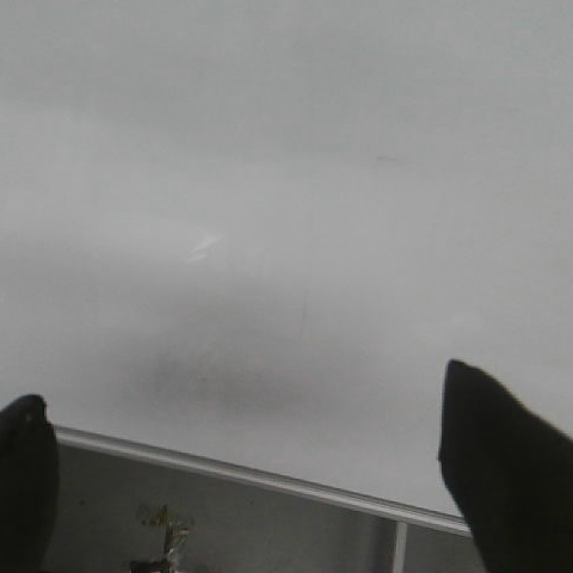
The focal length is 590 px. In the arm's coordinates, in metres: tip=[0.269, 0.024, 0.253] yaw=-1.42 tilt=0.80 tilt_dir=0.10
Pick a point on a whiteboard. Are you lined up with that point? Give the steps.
Whiteboard: at (216, 226)
Spot straight below the gripper: (226, 539)
Offset right in the picture ≈ -0.010 m
Offset up in the picture ≈ 0.127 m
Picture right, in the arm's axes = (cos(yaw), sin(yaw)) = (cos(-1.42), sin(-1.42)) = (0.150, -0.989)
Picture up, in the arm's axes = (-sin(yaw), cos(yaw)) = (0.989, 0.150)
Move = offset right · picture right + offset up · picture up = -0.010 · (0.150, -0.989) + 0.127 · (0.989, 0.150) = (0.124, 0.029) m
Goal = tip + move = (0.269, 0.024) + (0.124, 0.029) = (0.393, 0.053) m
Length of the move = √(0.124² + 0.029²) = 0.127 m
Lined up (within 0.02 m)? 0.127 ≥ 0.02, so no
